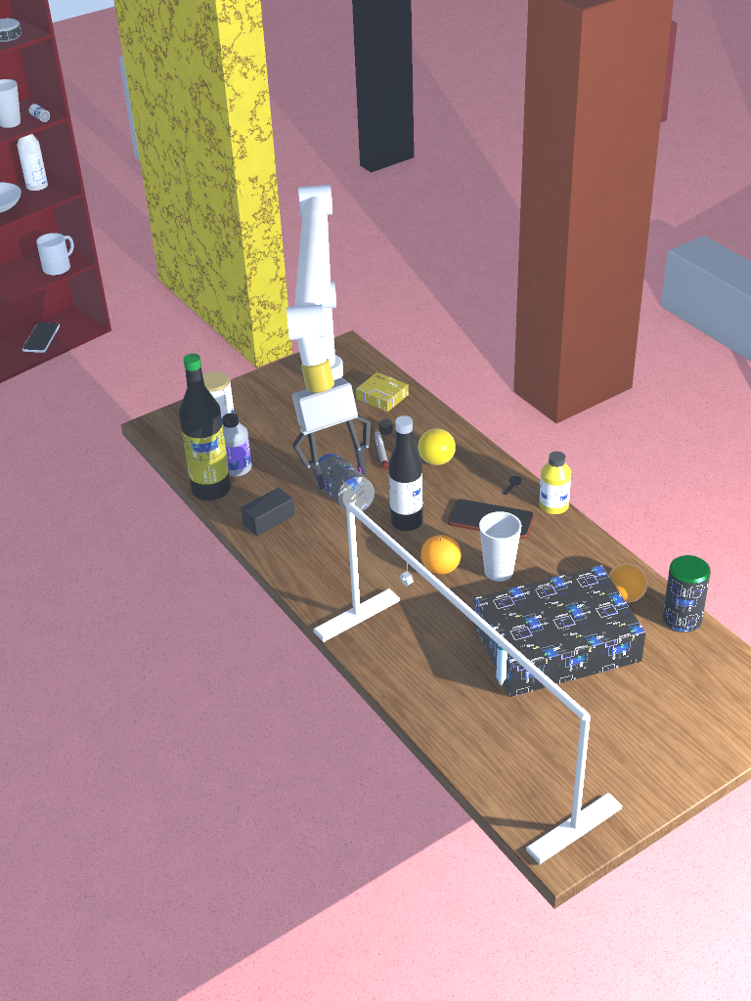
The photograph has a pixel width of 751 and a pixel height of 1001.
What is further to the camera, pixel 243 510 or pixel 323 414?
pixel 243 510

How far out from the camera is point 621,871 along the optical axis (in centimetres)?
272.5

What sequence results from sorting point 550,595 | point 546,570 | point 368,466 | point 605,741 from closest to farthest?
1. point 605,741
2. point 550,595
3. point 546,570
4. point 368,466

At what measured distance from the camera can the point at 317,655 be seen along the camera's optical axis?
3.204 metres

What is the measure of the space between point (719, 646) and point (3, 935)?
1.497m

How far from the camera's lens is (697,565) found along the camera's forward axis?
2221 millimetres

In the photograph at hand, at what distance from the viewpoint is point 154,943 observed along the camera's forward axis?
263.8 centimetres

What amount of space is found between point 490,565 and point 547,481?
8.51 inches

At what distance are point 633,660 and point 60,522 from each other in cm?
188.3

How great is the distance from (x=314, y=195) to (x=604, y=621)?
94.1 cm

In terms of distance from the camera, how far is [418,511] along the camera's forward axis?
2.474 m

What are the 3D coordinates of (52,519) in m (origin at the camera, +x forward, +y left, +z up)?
(3.614, 0.861, -0.051)

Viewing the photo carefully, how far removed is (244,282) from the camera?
3928 millimetres

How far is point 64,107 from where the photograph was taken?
12.517 feet

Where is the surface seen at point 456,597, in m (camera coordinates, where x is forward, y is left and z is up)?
(1.990, -0.118, -0.143)

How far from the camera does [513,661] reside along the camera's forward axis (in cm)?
214.4

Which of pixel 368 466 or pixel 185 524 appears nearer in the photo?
pixel 368 466

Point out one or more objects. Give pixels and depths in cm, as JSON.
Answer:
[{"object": "can", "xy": [685, 593], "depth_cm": 221.3}, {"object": "jar", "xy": [345, 482], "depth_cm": 231.1}]
